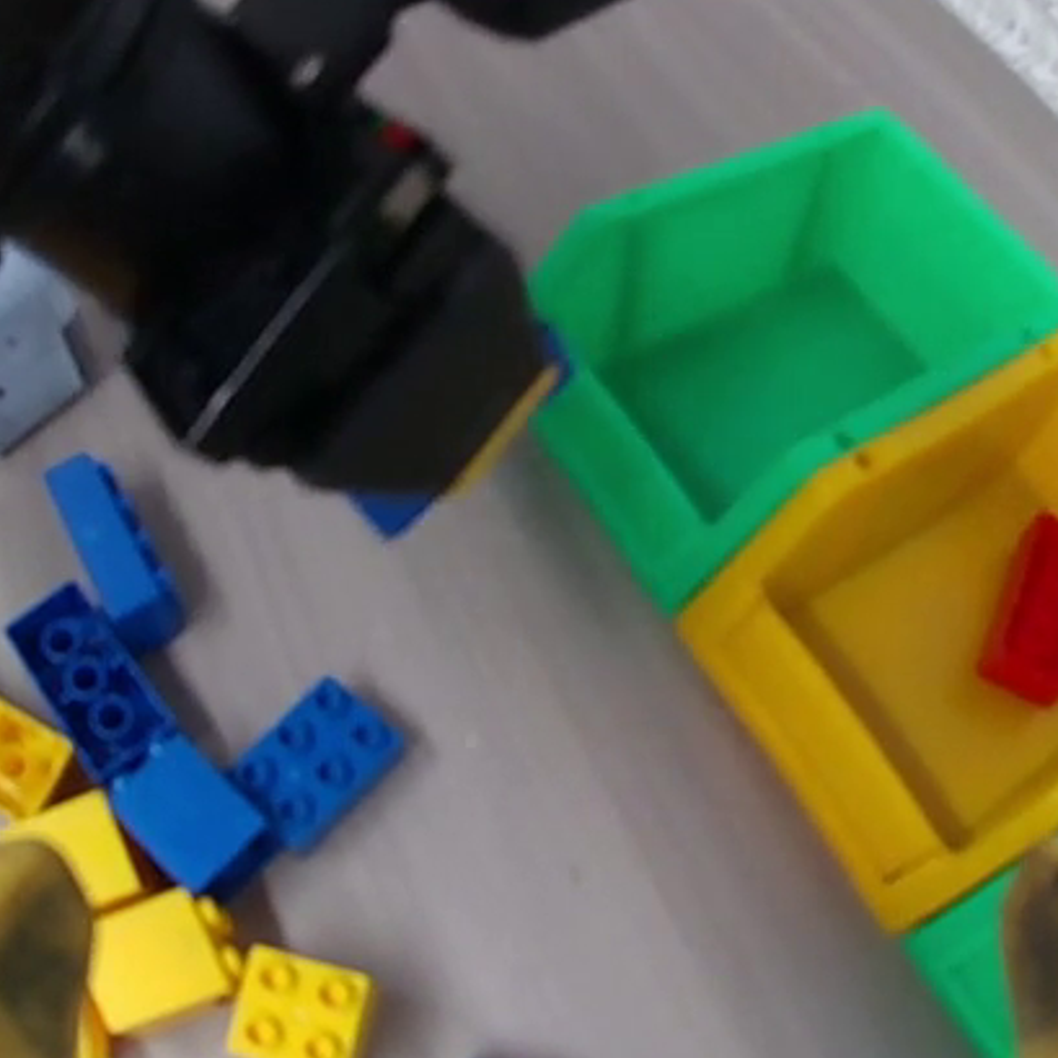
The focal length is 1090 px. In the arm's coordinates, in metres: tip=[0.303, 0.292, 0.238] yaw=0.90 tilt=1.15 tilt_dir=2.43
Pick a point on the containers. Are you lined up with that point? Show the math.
Containers: at (774, 627)
Going straight down, the gripper lands at: (518, 1051)
Gap right in the image ≈ 0.073 m
Gap up in the image ≈ 0.119 m
Image right, in the arm's axes = (cos(yaw), sin(yaw)) = (cos(0.90), sin(0.90)) = (0.622, 0.783)
Image up, in the arm's axes = (-sin(yaw), cos(yaw)) = (-0.783, 0.622)
Move = gap right * image right + gap up * image up = 0.073 * (0.622, 0.783) + 0.119 * (-0.783, 0.622) = (-0.048, 0.131) m
Target = tip + move = (0.303, 0.292) + (-0.048, 0.131) = (0.255, 0.423) m
Distance to move = sqrt((-0.048)^2 + 0.131^2) = 0.140 m
Lined up (within 0.02 m)? 0.140 >= 0.02, so no
